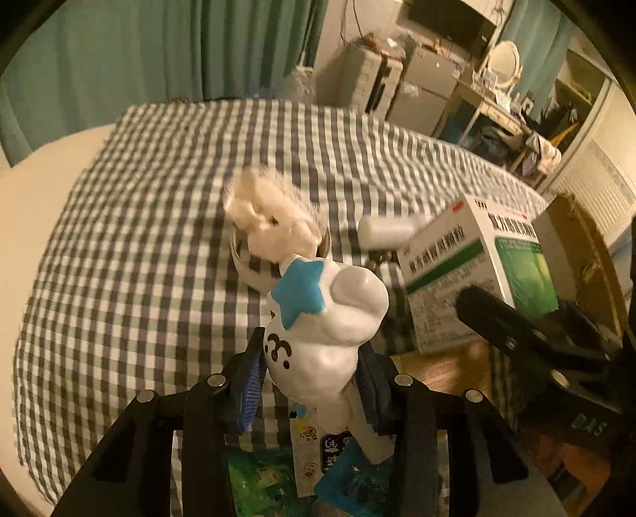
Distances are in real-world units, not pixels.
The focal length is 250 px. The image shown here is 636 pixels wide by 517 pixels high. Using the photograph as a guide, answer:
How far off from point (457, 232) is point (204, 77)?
2059 millimetres

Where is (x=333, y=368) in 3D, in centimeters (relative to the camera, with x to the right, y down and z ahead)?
(0.9, 3.4, 8.2)

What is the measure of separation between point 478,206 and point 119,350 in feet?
0.88

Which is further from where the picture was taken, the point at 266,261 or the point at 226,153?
the point at 226,153

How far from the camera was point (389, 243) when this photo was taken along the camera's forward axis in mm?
218

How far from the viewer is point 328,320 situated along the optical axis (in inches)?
3.17

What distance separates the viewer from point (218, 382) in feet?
0.25

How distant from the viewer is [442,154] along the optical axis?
333mm

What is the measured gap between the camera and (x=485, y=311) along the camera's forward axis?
88 millimetres

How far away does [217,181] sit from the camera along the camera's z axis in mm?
232

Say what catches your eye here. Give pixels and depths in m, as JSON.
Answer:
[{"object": "blue packet", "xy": [350, 481], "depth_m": 0.102}, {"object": "small white bottle", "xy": [390, 230], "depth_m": 0.212}, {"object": "blue star", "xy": [300, 291], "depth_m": 0.088}, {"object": "green packet", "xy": [258, 477], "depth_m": 0.112}, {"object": "checked tablecloth", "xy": [139, 259], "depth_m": 0.185}]

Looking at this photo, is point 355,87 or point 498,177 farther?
point 355,87

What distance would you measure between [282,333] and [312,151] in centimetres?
24.6

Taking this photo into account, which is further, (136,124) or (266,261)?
(136,124)

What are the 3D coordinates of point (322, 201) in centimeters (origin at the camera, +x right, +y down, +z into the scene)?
(1.5, -7.2, 24.4)

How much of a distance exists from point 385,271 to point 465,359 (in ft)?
0.37

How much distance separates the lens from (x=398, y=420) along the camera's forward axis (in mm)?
64

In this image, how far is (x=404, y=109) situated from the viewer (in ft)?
4.20
